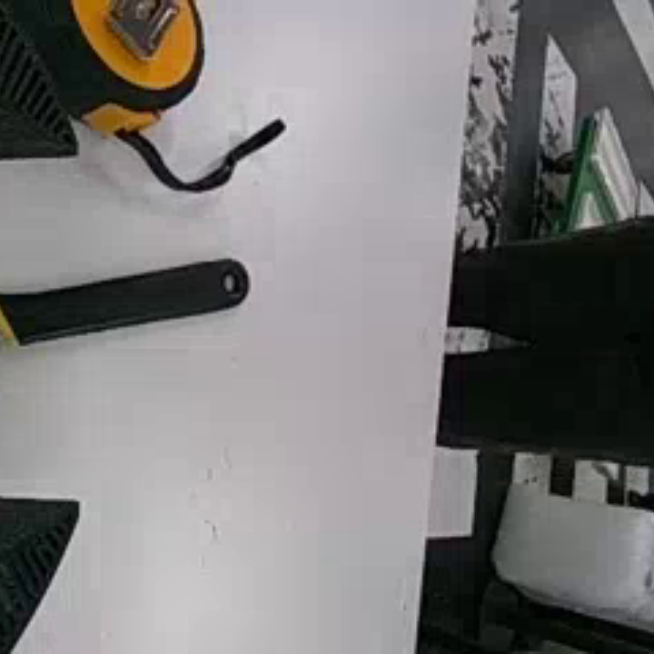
[request] The wrench handle near x=194, y=290 — how wide is it in reality?
Options: 0.4 inches | 0.8 inches
[reply] 0.8 inches
